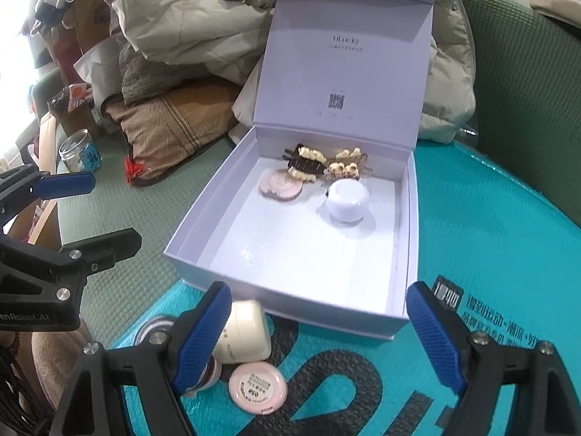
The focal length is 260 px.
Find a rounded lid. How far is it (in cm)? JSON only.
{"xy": [345, 200], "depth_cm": 27.6}
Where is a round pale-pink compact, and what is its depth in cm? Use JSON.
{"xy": [280, 183], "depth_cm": 32.0}
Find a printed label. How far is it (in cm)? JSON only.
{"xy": [258, 387], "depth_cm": 16.8}
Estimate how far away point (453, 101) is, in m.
0.354
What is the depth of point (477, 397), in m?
0.046
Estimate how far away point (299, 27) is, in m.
0.282
